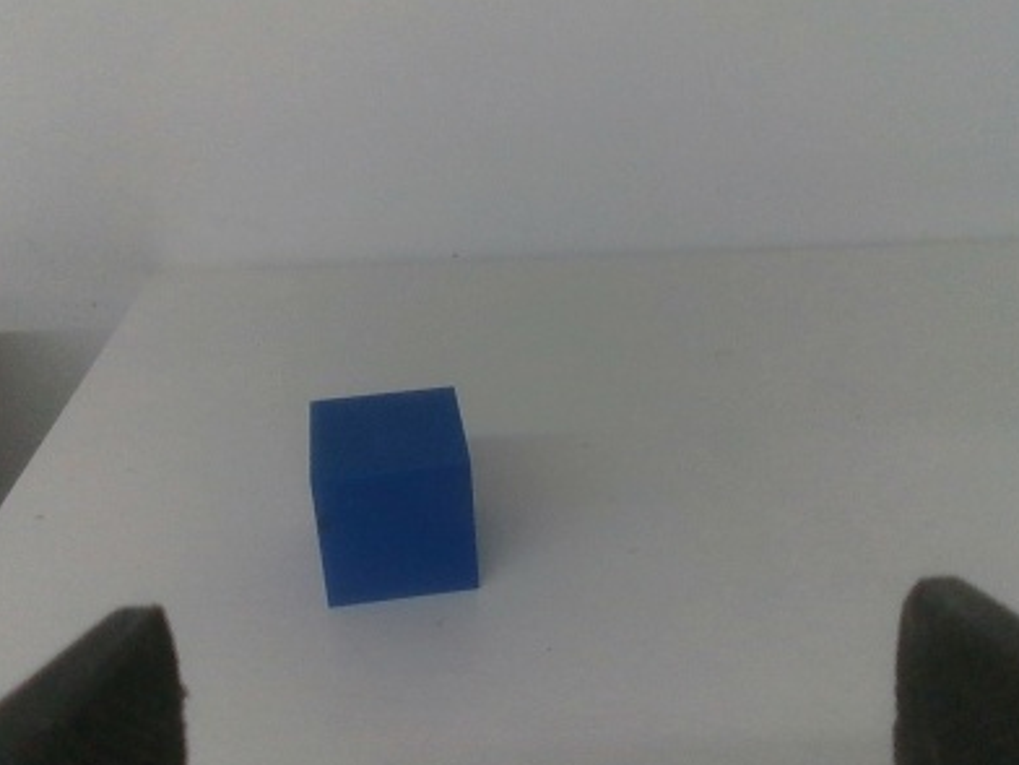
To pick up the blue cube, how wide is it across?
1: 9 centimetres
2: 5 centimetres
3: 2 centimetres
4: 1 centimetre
2: 5 centimetres
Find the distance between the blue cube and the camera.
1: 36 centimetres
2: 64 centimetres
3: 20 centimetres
1: 36 centimetres
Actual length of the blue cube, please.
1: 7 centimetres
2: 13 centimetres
1: 7 centimetres
